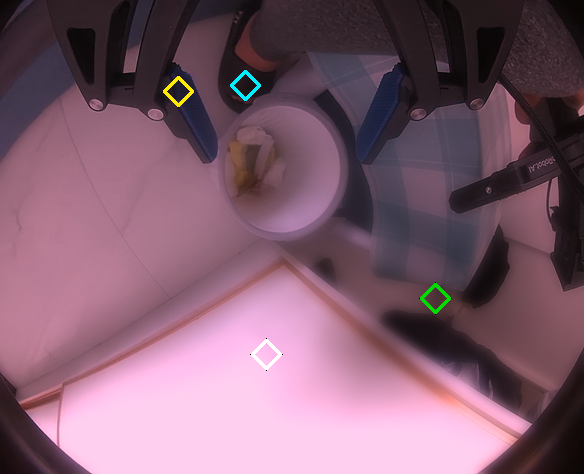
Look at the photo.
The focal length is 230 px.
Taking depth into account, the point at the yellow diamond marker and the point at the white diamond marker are 32 centimeters apart.
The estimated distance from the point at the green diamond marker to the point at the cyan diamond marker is 179 centimeters.
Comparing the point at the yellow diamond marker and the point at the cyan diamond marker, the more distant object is the point at the cyan diamond marker.
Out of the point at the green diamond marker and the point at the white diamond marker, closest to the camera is the point at the white diamond marker.
